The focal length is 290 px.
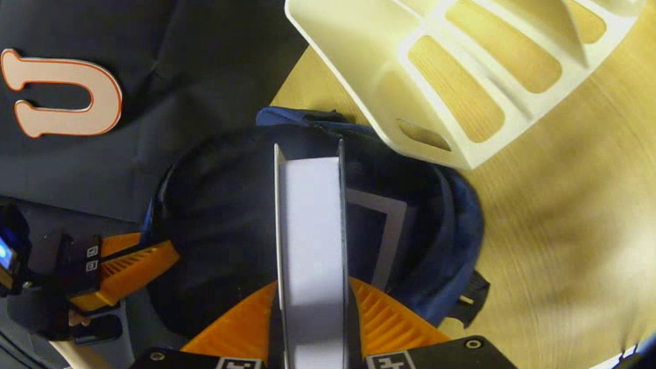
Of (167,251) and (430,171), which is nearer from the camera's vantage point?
(167,251)

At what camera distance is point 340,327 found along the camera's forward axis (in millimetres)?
114

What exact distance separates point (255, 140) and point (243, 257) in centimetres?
11.3

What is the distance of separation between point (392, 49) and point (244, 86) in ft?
1.13

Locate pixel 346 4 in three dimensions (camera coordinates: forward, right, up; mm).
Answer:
(259, 26, 226)

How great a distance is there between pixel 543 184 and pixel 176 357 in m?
0.29

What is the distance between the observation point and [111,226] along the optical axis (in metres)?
0.68

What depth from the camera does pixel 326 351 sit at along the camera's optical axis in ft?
0.36

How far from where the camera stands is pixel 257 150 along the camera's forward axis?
0.23 metres

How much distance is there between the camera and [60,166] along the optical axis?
1.582ft

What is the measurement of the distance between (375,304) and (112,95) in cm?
60.2

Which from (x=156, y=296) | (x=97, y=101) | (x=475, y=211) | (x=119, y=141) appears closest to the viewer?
(x=156, y=296)

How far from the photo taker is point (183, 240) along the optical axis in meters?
0.21

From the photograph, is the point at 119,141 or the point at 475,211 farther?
the point at 119,141

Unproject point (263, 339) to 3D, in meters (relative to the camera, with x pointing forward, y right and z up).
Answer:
(0.089, -0.022, -0.065)

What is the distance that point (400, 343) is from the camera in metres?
0.08

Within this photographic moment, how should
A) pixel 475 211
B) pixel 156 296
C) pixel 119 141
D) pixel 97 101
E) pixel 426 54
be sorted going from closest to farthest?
pixel 156 296 → pixel 475 211 → pixel 426 54 → pixel 97 101 → pixel 119 141

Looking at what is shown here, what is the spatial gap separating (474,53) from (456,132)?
0.347 feet

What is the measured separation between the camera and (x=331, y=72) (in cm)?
47.6

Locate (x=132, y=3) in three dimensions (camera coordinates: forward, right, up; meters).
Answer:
(0.279, -0.304, 0.320)

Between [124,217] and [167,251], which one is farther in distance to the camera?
[124,217]

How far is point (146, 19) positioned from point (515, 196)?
22.83 inches

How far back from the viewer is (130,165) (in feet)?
1.95
